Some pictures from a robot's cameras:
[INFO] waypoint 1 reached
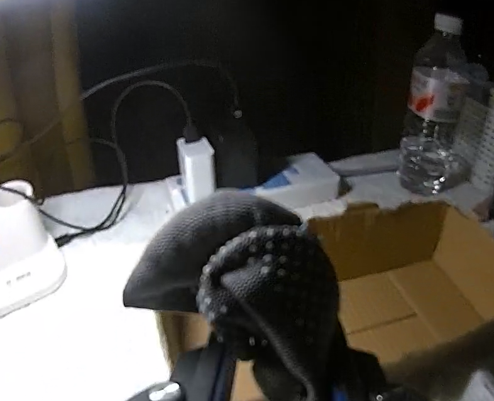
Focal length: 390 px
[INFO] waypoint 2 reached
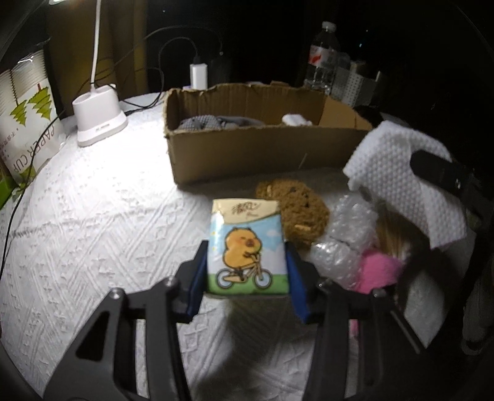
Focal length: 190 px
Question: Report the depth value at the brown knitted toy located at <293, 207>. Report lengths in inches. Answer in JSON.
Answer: {"estimate_in": 6.0}

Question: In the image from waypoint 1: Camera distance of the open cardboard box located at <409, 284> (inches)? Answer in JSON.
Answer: {"estimate_in": 12.6}

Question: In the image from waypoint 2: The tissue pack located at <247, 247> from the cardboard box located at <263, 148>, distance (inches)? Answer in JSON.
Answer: {"estimate_in": 4.2}

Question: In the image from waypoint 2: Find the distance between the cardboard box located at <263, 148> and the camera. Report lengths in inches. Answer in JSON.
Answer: {"estimate_in": 7.0}

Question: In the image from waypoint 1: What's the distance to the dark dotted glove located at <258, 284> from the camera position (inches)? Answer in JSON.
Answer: {"estimate_in": 3.3}

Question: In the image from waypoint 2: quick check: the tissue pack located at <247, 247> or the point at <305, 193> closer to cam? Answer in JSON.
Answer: {"estimate": "tissue pack located at <247, 247>"}

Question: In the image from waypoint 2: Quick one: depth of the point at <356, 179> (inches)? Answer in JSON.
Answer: {"estimate_in": 4.8}

